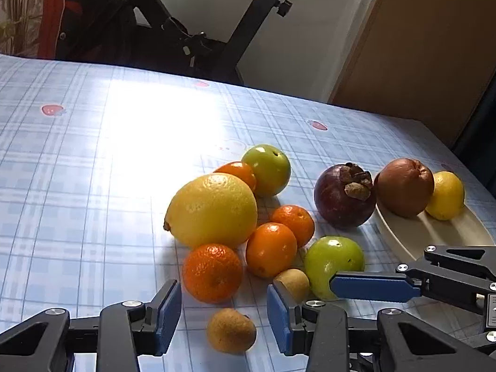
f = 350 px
distance from camera to the table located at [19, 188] (cm)? Use a full sentence. Answer: By my estimate, the table is 24.7 cm from the camera.
Could you check which is nearer to the camera, the small brown fruit or the small lemon located at [446, 195]? Use a full sentence. Answer: For the small brown fruit versus the small lemon located at [446, 195], closer to the camera is the small brown fruit.
